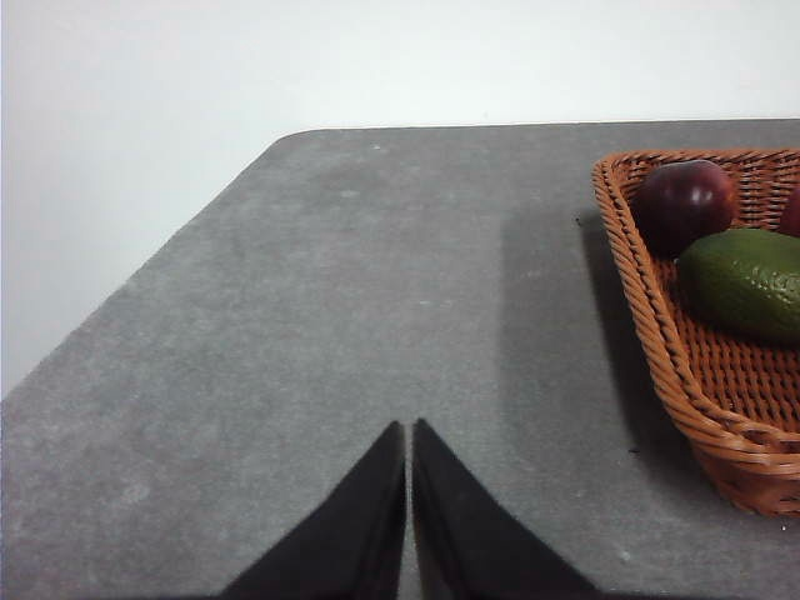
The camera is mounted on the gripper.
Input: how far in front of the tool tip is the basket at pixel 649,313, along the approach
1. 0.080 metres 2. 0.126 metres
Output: 2
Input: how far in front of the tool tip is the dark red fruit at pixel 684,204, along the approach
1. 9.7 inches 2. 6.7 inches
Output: 1
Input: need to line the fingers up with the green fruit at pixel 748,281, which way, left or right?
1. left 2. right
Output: 2
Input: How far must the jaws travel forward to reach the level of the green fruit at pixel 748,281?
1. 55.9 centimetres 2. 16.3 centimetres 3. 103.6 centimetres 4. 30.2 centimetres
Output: 2
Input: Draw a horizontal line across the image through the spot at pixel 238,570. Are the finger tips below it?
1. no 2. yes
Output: 1
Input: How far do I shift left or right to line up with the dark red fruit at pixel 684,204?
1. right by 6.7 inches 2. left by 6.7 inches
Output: 1
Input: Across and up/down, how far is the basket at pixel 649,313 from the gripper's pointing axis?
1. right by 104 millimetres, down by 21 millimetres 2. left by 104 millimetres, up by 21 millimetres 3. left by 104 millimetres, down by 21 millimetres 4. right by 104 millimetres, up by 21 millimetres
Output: 1
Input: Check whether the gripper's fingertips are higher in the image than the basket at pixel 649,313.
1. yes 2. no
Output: 2
